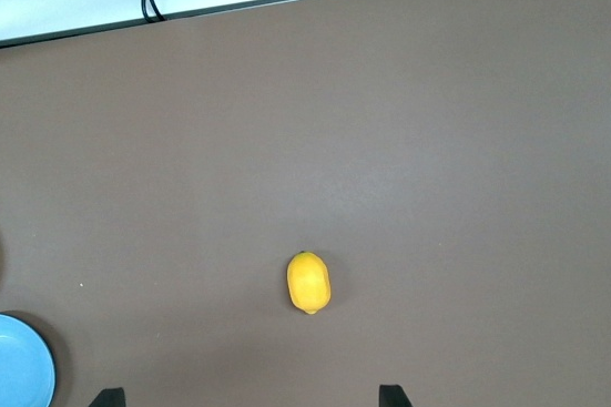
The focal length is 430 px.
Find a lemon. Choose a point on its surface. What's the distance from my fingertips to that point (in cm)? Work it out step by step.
Where the fingertips would meet: at (252, 394), depth ≈ 16.4 cm
Lemon: at (308, 281), depth ≈ 60.5 cm
Ahead = object depth − fingertip depth = 60.5 − 16.4 = 44.1 cm
Right of the fingertips ≈ 5.0 cm
Down from the fingertips ≈ 0.1 cm
Distance = √(ahead² + right² + down²) = √(44.1² + 5.0² + 0.1²) = 44.4 cm
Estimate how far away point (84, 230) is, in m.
0.670
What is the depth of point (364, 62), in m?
0.654
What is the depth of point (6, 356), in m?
0.667
